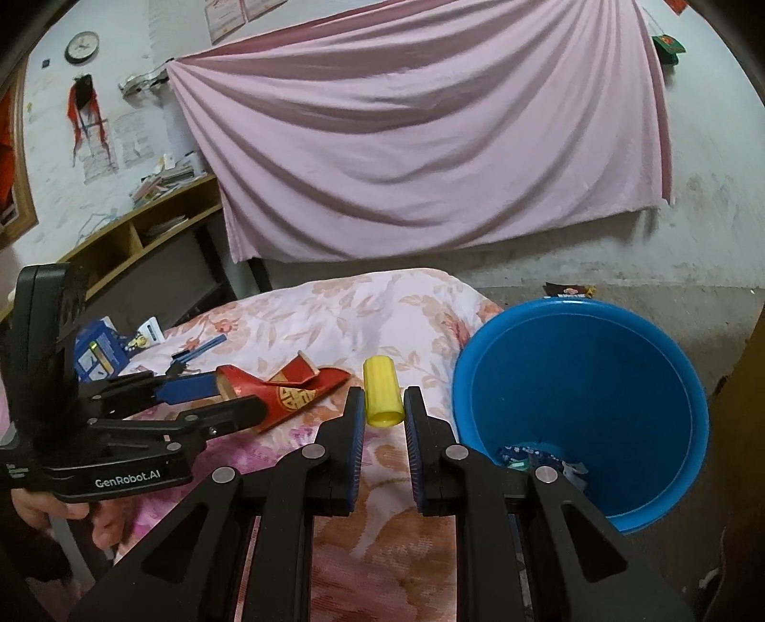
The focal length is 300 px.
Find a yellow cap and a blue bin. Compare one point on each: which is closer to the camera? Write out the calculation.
Yellow cap: at (381, 383), depth ≈ 11.7 cm
Blue bin: at (577, 379), depth ≈ 32.0 cm
Compare the depths: 11.7 < 32.0
Closer: yellow cap
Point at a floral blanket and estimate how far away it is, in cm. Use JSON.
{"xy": [383, 562], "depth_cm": 10.5}
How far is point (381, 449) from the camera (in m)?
0.158
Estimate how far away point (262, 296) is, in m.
0.376
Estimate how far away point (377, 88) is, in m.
0.743
